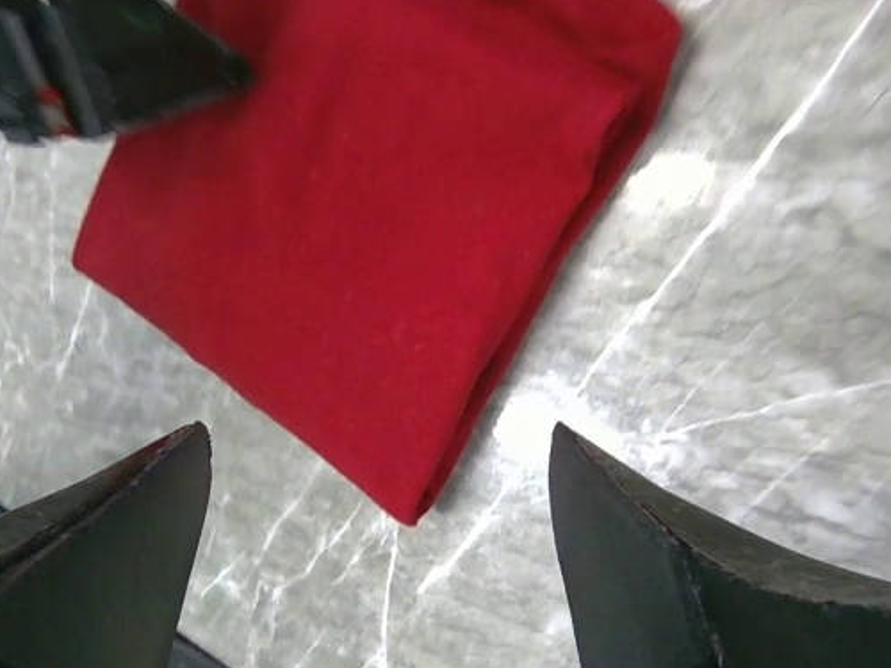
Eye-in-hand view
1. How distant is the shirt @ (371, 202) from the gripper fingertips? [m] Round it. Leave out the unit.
0.17
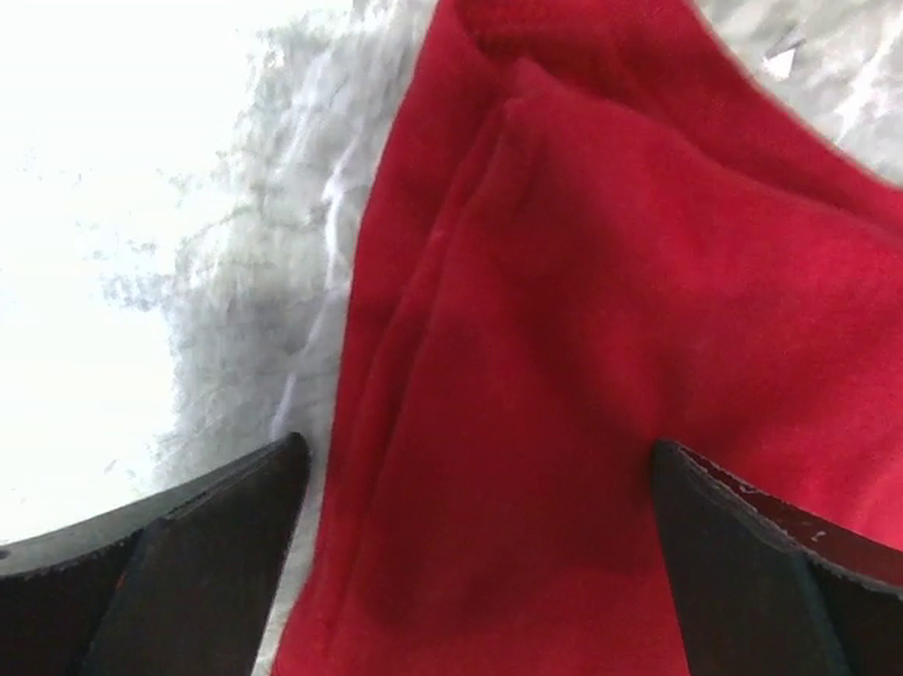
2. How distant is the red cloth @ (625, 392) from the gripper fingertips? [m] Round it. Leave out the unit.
0.04
